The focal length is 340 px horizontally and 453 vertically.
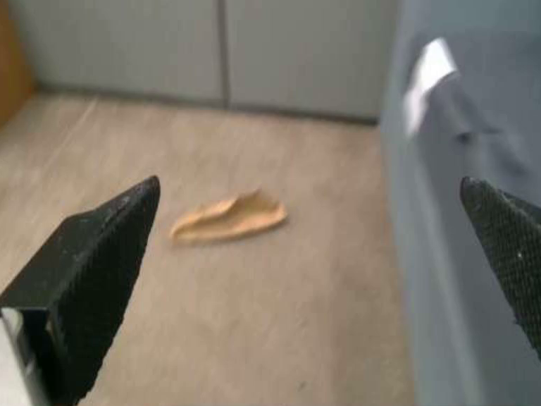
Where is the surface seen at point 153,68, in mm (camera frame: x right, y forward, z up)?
(-339, 984, 293)

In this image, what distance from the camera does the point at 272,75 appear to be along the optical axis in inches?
37.22

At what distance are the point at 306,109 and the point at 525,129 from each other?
2.228 ft

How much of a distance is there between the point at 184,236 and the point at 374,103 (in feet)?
1.940

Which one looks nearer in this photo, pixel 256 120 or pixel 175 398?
pixel 175 398

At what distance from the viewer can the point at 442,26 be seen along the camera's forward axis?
23.96 inches

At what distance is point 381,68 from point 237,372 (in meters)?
0.678

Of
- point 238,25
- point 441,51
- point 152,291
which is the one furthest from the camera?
point 238,25

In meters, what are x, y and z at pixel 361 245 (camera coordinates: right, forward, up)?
(0.188, 0.705, -0.066)

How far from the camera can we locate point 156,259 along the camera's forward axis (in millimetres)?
672

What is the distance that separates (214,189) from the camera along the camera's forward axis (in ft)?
2.611

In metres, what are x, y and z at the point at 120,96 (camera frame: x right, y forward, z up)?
(-0.451, 1.030, 0.242)

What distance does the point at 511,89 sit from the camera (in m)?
0.407

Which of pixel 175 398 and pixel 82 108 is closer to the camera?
pixel 175 398

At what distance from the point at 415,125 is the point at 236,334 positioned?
376mm

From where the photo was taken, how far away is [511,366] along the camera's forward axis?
0.813ft

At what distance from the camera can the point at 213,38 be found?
907mm

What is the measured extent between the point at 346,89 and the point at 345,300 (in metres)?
0.491

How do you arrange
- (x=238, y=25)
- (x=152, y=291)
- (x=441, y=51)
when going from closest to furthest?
(x=441, y=51), (x=152, y=291), (x=238, y=25)

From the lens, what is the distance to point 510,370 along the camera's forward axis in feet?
0.814

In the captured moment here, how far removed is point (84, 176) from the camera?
0.813m

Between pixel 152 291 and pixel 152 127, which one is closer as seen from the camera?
pixel 152 291

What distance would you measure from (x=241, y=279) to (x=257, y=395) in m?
0.169
